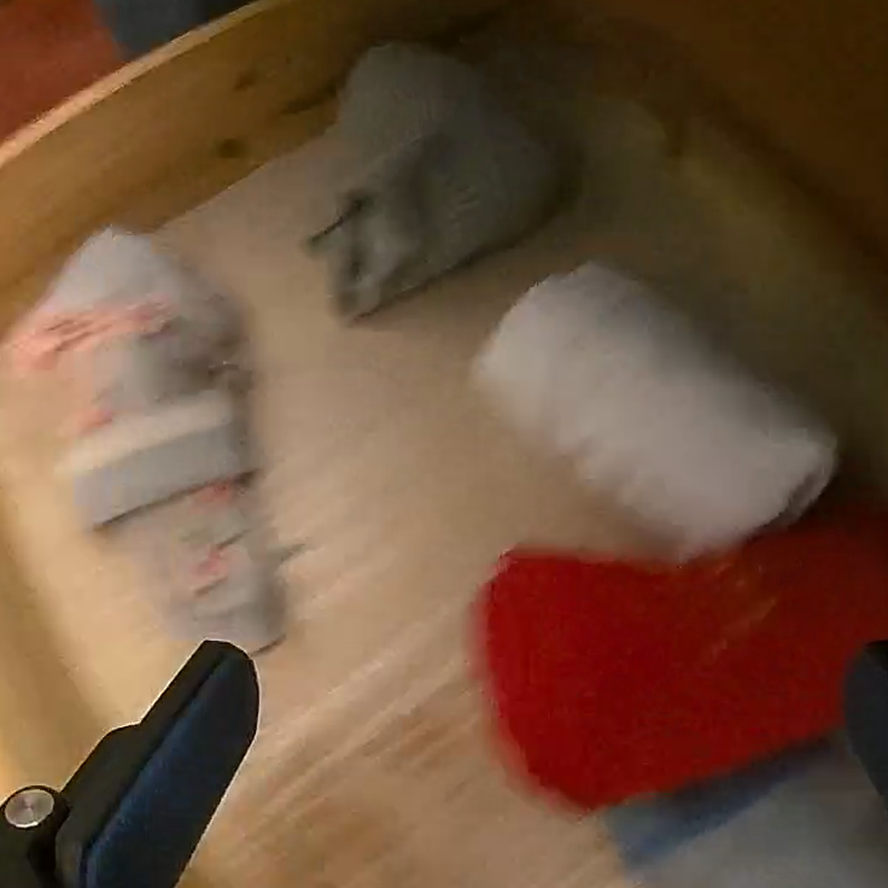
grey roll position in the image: x=437, y=173
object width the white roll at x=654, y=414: 5.0 cm
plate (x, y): not in view
